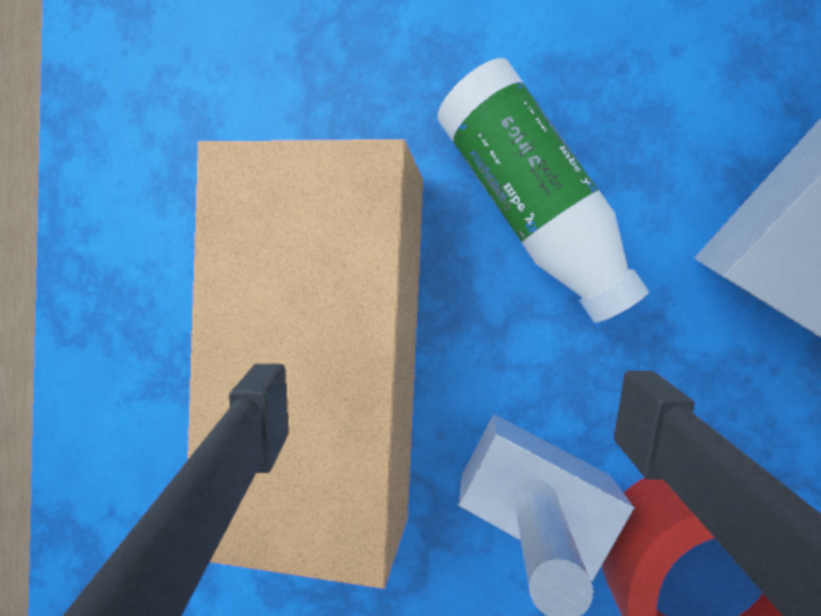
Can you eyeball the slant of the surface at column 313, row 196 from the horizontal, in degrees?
approximately 0°
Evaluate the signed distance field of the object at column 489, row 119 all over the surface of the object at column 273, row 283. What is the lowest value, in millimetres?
approximately 23 mm
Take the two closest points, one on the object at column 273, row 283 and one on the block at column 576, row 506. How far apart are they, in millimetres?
approximately 31 mm
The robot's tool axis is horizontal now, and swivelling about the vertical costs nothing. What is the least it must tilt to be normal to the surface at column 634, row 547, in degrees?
approximately 0°
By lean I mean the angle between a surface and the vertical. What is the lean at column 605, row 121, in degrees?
approximately 90°
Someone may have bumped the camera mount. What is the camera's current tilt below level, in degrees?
approximately 81°
